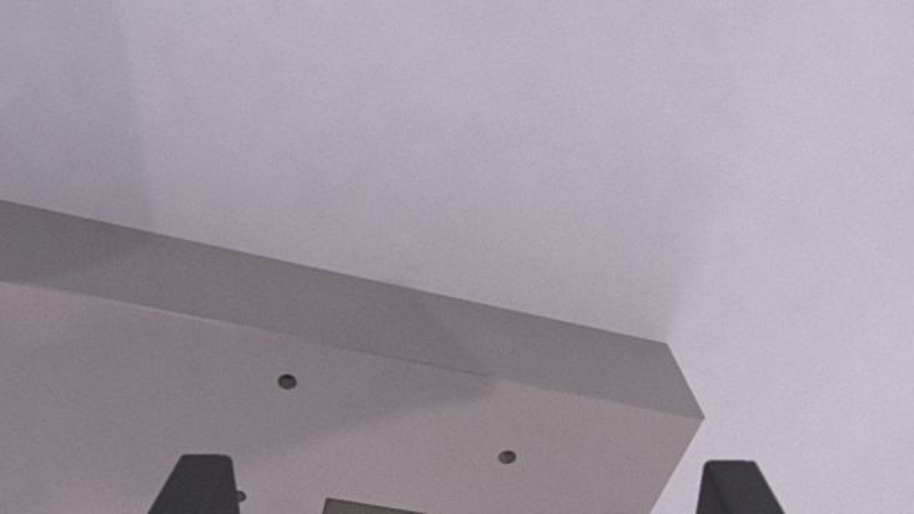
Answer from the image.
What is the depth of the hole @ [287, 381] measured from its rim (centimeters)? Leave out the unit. 0.4
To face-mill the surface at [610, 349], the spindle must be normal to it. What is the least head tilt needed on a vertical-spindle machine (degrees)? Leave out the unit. 90
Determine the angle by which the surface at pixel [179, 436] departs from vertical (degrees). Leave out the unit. 90
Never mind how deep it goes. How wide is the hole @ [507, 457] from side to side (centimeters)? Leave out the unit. 0.4
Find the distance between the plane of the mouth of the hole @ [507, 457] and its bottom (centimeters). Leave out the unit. 0.3
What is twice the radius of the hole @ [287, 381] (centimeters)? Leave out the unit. 0.4
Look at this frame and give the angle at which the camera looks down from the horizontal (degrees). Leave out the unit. 61
